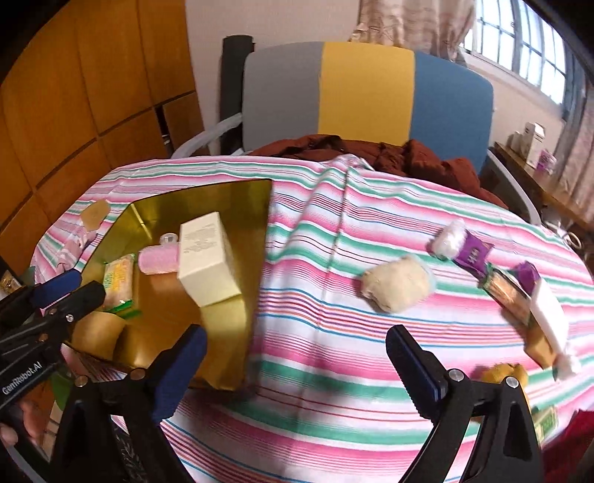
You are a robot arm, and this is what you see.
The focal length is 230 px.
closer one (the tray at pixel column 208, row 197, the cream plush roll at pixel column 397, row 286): The cream plush roll.
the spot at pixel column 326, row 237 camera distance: 11.6 inches.
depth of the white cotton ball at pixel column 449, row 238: 10.1 inches.
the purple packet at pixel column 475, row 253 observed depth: 9.7 inches.
